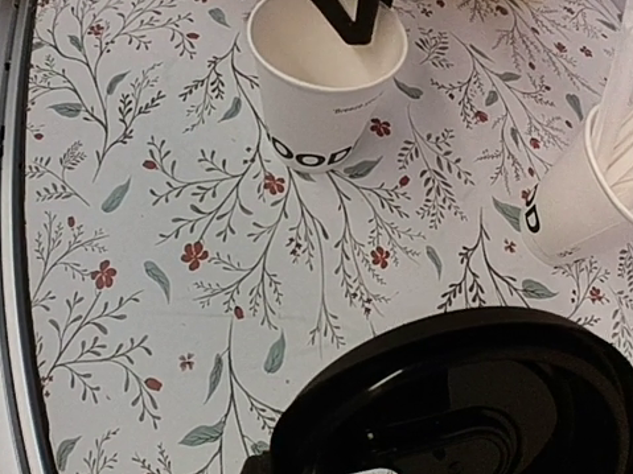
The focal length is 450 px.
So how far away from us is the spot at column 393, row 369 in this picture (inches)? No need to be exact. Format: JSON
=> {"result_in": 3}
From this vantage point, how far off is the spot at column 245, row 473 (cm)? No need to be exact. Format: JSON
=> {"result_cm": 8}
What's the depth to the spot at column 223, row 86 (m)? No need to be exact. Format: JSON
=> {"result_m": 0.34}
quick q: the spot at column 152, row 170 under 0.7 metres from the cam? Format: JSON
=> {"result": true}
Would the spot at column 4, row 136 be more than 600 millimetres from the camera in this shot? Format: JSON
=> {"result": false}
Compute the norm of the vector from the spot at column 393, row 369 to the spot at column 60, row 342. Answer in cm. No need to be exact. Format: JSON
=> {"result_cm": 26}
